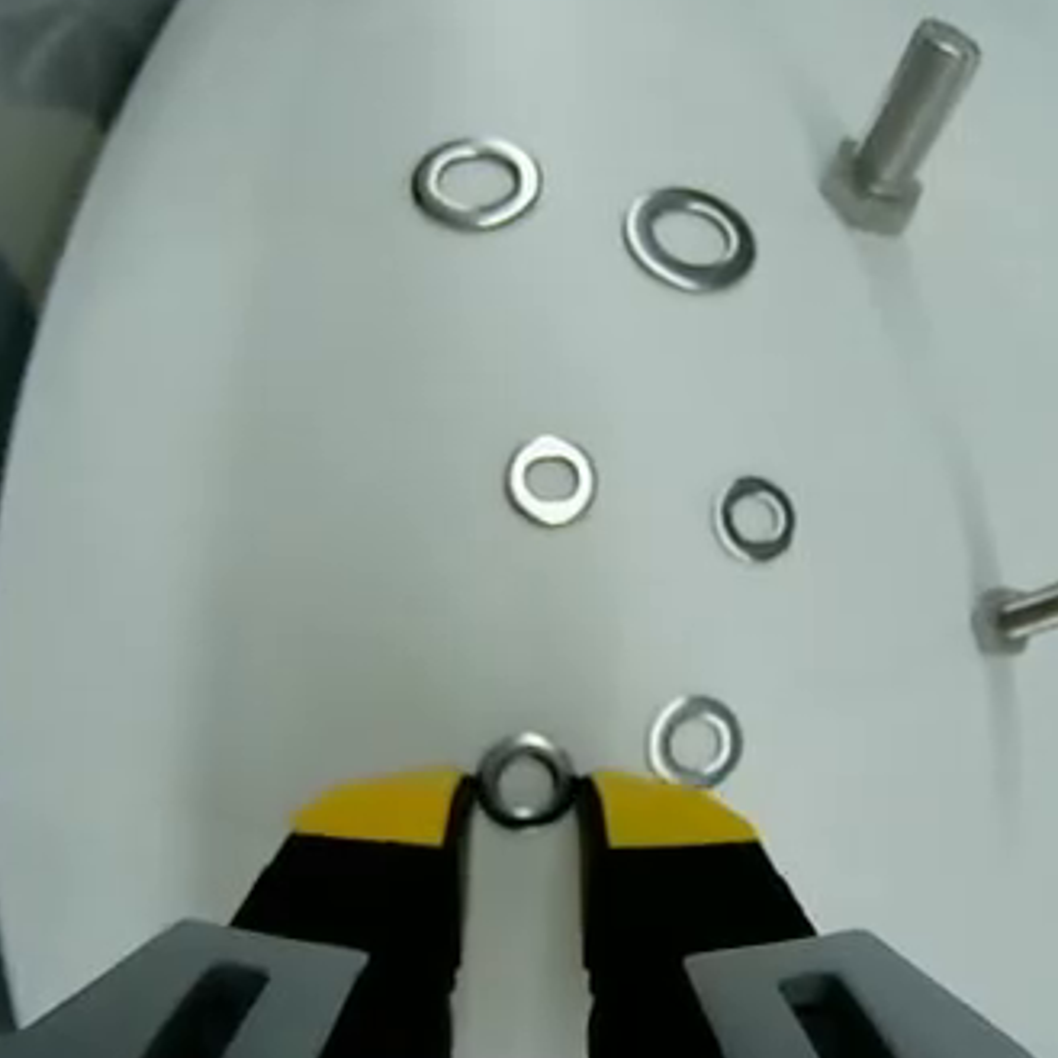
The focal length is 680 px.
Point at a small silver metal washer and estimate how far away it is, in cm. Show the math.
Location: (545, 509)
Opposite edges: (511, 461), (588, 500)
Apparent size = √((588 − 511)² + (500 − 461)²) = 86 px
Physical size ≈ 1.8 cm
Distance from the camera = focal length × physical size ÷ apparent size = 680 × 1.8 ÷ 86 = 14.2 cm
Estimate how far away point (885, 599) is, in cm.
13.3
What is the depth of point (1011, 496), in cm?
14.2
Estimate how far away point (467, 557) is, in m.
0.14
